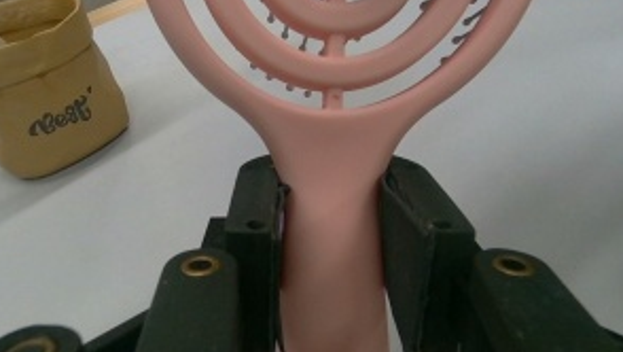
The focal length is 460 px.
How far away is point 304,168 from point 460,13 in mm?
38

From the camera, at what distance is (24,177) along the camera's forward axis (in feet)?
0.821

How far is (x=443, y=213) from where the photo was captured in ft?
0.256

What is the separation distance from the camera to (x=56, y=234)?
0.734 ft

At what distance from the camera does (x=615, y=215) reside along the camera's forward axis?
0.203 m

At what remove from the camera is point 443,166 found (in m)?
0.233

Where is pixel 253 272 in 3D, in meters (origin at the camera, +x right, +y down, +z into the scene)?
(-0.009, 0.015, 0.073)

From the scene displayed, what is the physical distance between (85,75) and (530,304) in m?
0.245

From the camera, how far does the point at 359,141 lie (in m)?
0.082

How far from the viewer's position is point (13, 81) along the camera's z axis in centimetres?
21.5

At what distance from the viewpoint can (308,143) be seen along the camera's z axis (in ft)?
0.269

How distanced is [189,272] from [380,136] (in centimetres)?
4.0

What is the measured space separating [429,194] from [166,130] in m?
0.224

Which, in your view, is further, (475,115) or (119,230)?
(475,115)

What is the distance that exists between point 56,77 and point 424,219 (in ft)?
0.724

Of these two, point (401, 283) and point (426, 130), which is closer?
point (401, 283)

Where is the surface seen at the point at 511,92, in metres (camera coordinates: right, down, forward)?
(0.114, -0.048, 0.270)

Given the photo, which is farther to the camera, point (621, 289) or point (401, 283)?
point (621, 289)

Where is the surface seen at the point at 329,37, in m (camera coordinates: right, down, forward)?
(0.003, -0.025, 0.083)

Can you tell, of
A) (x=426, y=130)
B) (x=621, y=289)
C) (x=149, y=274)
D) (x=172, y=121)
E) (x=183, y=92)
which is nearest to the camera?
(x=621, y=289)

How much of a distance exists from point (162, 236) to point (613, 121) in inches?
9.22

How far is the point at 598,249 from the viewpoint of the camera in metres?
0.192

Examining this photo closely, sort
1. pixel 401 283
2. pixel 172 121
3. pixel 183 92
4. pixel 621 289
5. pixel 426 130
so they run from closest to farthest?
pixel 401 283 < pixel 621 289 < pixel 426 130 < pixel 172 121 < pixel 183 92
